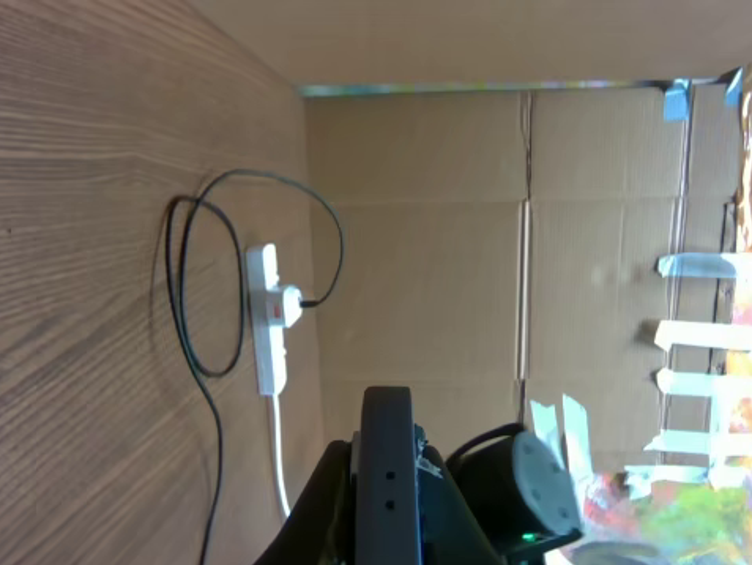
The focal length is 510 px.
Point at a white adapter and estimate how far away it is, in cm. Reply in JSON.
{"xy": [275, 300], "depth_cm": 65.5}
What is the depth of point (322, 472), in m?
0.078
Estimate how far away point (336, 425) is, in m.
1.128
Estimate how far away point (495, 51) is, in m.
0.720
